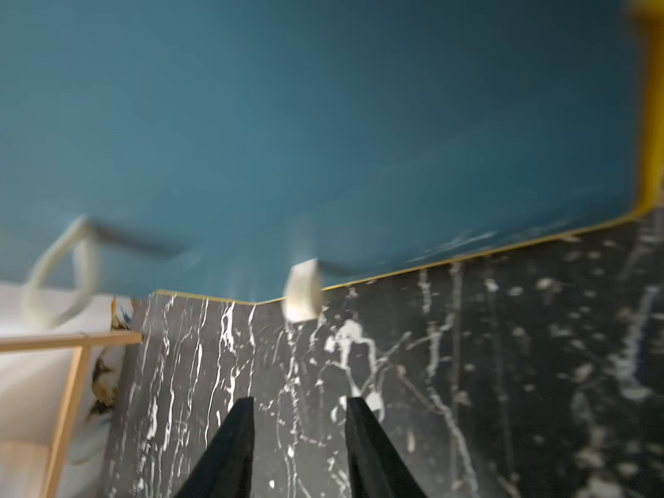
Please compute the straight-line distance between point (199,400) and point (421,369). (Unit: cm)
around 21.0 cm
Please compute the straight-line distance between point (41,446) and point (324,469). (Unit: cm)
around 50.8 cm
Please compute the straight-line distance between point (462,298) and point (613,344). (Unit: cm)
around 3.8 cm
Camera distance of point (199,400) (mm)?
around 234 mm
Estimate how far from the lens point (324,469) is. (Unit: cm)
around 13.4 cm
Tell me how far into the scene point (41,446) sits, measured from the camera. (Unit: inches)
around 14.1 in
